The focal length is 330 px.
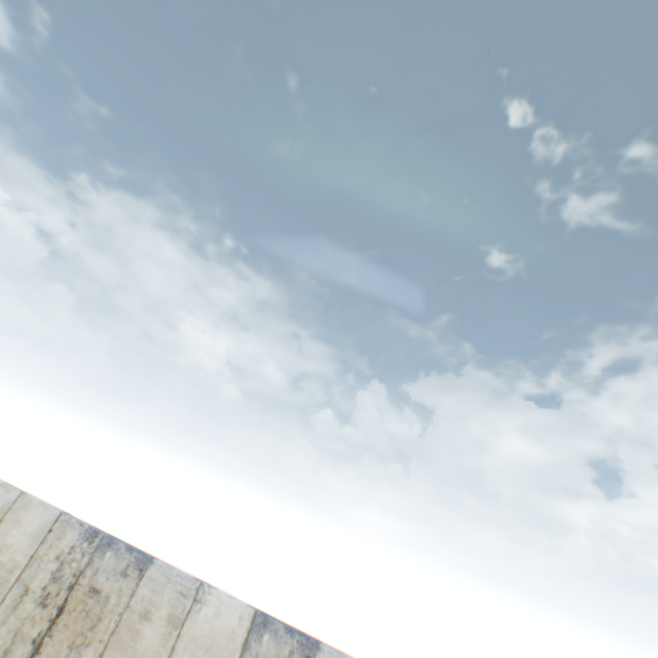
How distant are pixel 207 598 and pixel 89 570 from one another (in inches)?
102

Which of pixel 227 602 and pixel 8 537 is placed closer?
pixel 227 602

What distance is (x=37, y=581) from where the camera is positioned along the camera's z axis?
6.75 m

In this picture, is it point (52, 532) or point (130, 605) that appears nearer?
point (130, 605)

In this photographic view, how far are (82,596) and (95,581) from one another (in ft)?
0.96

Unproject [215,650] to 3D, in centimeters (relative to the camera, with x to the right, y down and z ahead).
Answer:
(-207, 587, 601)

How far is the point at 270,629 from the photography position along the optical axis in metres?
6.11

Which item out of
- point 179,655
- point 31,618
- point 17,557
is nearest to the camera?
point 179,655

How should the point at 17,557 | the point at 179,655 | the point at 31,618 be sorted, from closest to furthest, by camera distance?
1. the point at 179,655
2. the point at 31,618
3. the point at 17,557

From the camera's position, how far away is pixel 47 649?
6168mm

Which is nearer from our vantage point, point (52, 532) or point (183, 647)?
point (183, 647)

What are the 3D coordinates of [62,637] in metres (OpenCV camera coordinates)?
(-5.06, 5.86, 6.24)

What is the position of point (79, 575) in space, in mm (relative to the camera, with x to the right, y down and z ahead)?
(-5118, 5055, 6754)

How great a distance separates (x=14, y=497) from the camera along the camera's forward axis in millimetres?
7645

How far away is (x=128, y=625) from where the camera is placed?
247 inches

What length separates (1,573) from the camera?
22.5 ft

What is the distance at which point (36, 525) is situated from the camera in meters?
7.29

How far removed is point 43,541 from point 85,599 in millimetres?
1667

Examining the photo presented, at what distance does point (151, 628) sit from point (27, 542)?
3.47m

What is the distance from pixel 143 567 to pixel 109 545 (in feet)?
3.07

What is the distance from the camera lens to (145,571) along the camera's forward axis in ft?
22.0

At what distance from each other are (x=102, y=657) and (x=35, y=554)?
2594mm

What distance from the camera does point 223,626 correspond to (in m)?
6.18
